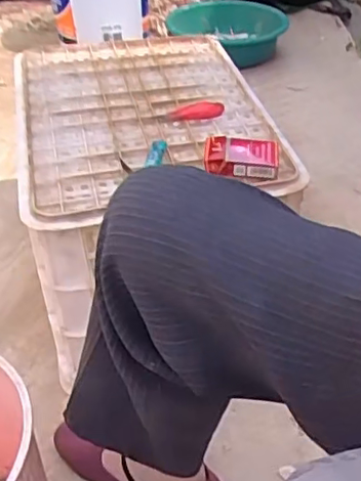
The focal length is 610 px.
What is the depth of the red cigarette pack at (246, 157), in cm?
77.0
